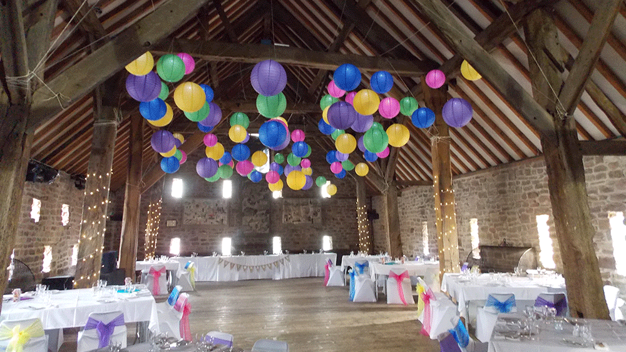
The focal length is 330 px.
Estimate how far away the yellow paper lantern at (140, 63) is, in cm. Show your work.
Edge pixels: (127, 71), (152, 55)
True size ~ 31.5 cm
Apparent size = sqrt((152 - 127)**2 + (71 - 55)**2) = 30 px
Distance = focal length * true size / apparent size = 330 * 31.5 / 30 = 346.5 cm
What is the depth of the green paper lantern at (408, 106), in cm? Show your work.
Edge pixels: (408, 96), (408, 116)
True size ~ 30.4 cm
Apparent size = 116 - 96 = 20 px
Distance = focal length * true size / apparent size = 330 * 30.4 / 20 = 501.6 cm
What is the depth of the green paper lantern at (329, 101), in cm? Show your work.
Edge pixels: (320, 108), (337, 98)
True size ~ 33.8 cm
Apparent size = sqrt((337 - 320)**2 + (108 - 98)**2) = 20 px
Distance = focal length * true size / apparent size = 330 * 33.8 / 20 = 557.7 cm
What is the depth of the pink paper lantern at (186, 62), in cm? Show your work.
Edge pixels: (181, 52), (189, 73)
True size ~ 30.5 cm
Apparent size = sqrt((189 - 181)**2 + (73 - 52)**2) = 22 px
Distance = focal length * true size / apparent size = 330 * 30.5 / 22 = 457.5 cm
